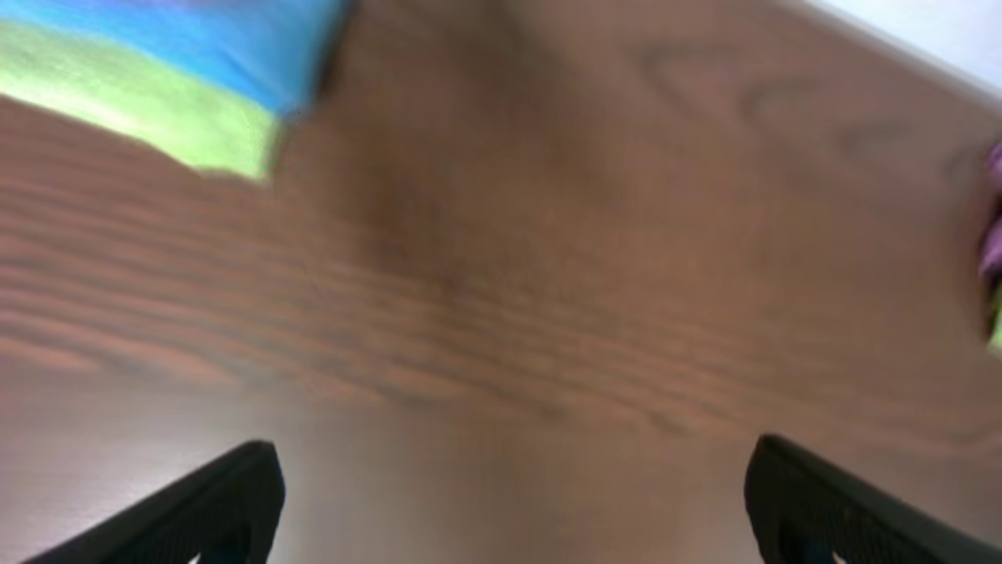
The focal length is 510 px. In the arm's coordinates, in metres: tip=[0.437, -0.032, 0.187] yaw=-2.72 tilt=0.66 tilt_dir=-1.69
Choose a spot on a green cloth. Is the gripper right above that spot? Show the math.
Green cloth: pixel (82, 77)
Going straight down, the gripper lands at: (371, 376)
Gap right in the picture ≈ -0.124 m
Gap up in the picture ≈ 0.128 m
Picture right, in the arm's axes = (cos(yaw), sin(yaw)) = (cos(-2.72), sin(-2.72)) = (-0.912, -0.409)
Picture up, in the arm's axes = (-sin(yaw), cos(yaw)) = (0.409, -0.912)
Move = gap right × picture right + gap up × picture up = -0.124 × (-0.912, -0.409) + 0.128 × (0.409, -0.912) = (0.165, -0.066) m
Target = tip + move = (0.437, -0.032) + (0.165, -0.066) = (0.602, -0.098) m
Length of the move = √(0.165² + (-0.066)²) = 0.178 m
Lined up (within 0.02 m)? 0.178 ≥ 0.02, so no
